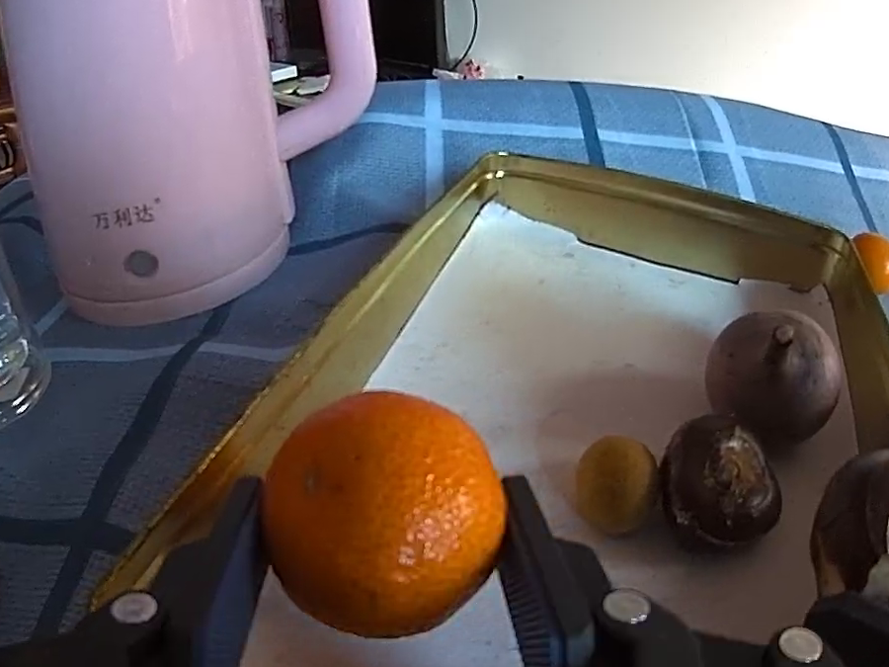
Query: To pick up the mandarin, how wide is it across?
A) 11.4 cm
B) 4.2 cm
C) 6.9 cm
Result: B
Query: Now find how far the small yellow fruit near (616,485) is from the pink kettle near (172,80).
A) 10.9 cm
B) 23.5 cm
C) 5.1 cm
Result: B
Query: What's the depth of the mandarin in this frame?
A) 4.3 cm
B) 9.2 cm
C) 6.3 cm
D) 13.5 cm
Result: B
